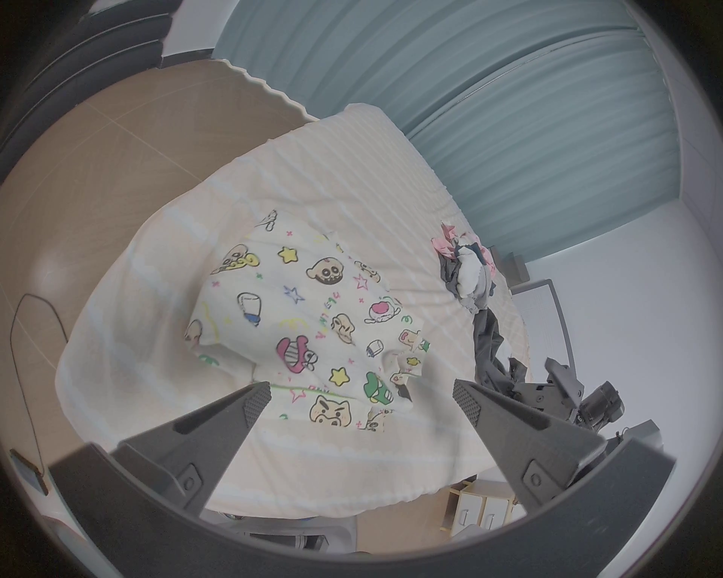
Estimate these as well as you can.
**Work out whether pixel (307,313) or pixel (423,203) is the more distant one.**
pixel (423,203)

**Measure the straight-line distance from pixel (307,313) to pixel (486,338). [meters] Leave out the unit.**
0.704

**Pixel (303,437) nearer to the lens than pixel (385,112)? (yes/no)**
Yes.

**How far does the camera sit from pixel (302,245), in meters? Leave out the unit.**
0.237

